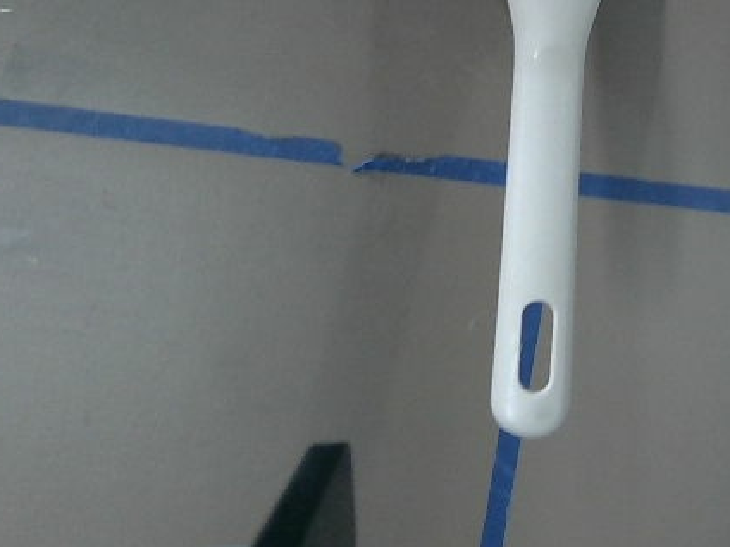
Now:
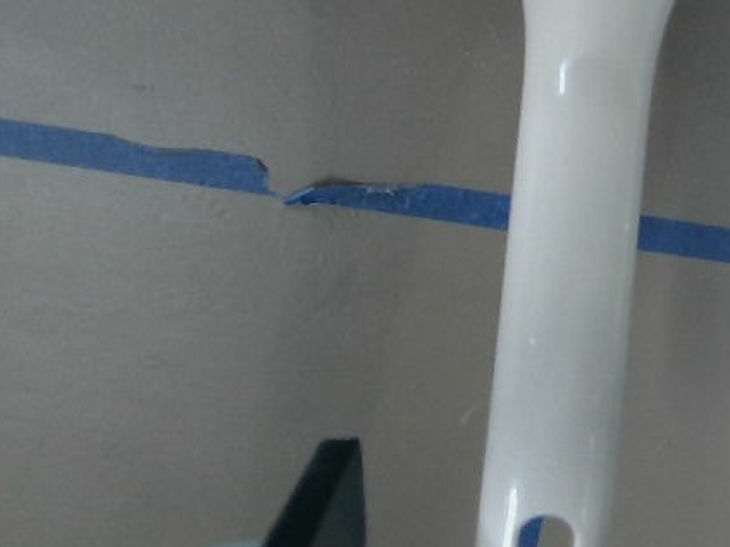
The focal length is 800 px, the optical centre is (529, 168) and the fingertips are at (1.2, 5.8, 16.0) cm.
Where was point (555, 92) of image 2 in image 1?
[532, 73]
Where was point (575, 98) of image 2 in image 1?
[544, 78]
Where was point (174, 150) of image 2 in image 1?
[281, 138]
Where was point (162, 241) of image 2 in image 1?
[269, 200]
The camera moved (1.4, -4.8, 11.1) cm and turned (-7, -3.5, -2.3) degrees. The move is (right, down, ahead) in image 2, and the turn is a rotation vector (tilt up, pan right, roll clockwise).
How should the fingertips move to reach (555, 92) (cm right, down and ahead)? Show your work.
Match in image 1: (532, 73)
Lens distortion: small
Without the rotation = (532, 73) rotated by (7, 3.5, 2.3) degrees = (588, -27)
Parallax in y = -27 - 92 = -119 px
Pixels from centre = -27 - 168 = -195 px
Depth = (focal length * move down - pixels from centre * move ahead) / parallax = (800 * (-4.8) - (-195) * 11.1) / (-119) = (-3840 - (-2164.5)) / (-119) = -1675.5 / (-119) = 14.1 cm
Right of the camera = (x - centre x) * depth / focal length = (555 - 529) * 14.1 / 800 = 0.5 cm
Down from the camera = (y - centre y) * depth / focal length = (92 - 168) * 14.1 / 800 = -1.3 cm
Offset = (right, down, depth) - fingertips = (0.5, -1.3, 14.1) - (1.2, 5.8, 16.0) = (-0.7, -7.1, -1.9) cm
Between the fingers? no
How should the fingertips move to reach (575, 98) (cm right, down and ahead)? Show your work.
Match in image 1: (544, 78)
Lens distortion: small
Without the rotation = (544, 78) rotated by (7, 3.5, 2.3) degrees = (600, -22)
Parallax in y = -22 - 98 = -120 px
Pixels from centre = -22 - 168 = -190 px
Depth = (focal length * move down - pixels from centre * move ahead) / parallax = (800 * (-4.8) - (-190) * 11.1) / (-120) = (-3840 - (-2109)) / (-120) = -1731 / (-120) = 14.4 cm
Right of the camera = (x - centre x) * depth / focal length = (575 - 529) * 14.4 / 800 = 0.8 cm
Down from the camera = (y - centre y) * depth / focal length = (98 - 168) * 14.4 / 800 = -1.3 cm
Offset = (right, down, depth) - fingertips = (0.8, -1.3, 14.4) - (1.2, 5.8, 16.0) = (-0.4, -7.1, -1.6) cm
Between the fingers? no
